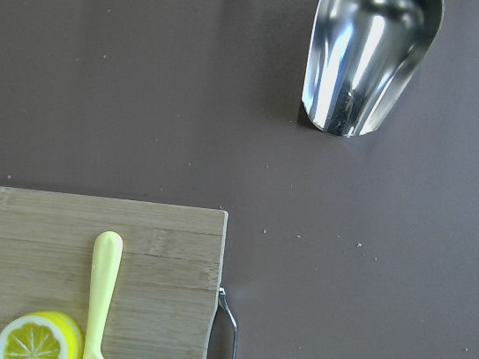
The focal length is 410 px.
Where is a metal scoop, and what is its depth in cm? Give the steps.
Pixel: (371, 48)
Opposite edges: (311, 31), (421, 61)
Size in pixels = √((421 − 311)² + (61 − 31)²) = 114 px
Actual size ≈ 9.1 cm
Distance = focal length × actual size ÷ size in pixels = 410 × 9.1 ÷ 114 = 32.7 cm
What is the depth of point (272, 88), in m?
0.358
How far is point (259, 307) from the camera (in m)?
0.343
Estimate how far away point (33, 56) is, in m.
0.364
